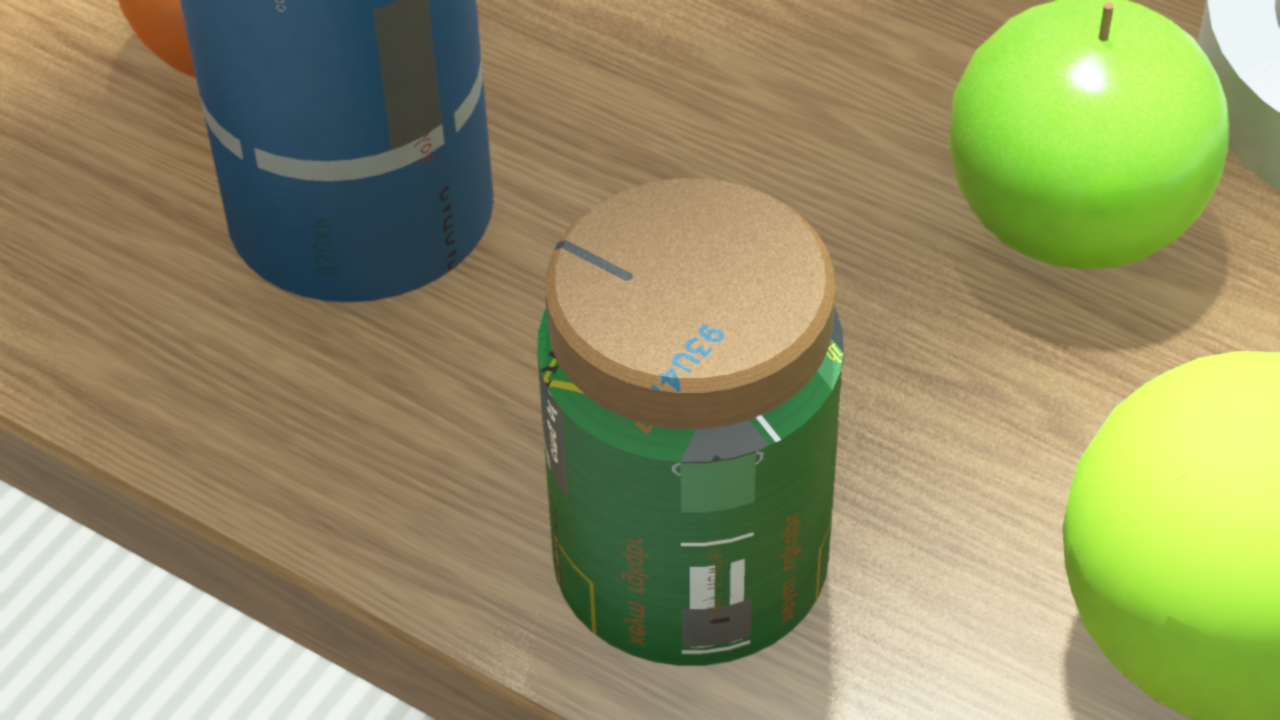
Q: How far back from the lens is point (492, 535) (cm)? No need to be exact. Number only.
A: 56
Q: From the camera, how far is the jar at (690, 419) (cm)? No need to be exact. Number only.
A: 47
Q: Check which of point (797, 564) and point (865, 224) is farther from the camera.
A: point (865, 224)
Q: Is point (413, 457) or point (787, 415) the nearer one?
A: point (787, 415)
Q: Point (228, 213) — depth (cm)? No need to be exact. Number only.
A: 60
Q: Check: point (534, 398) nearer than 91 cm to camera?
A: yes
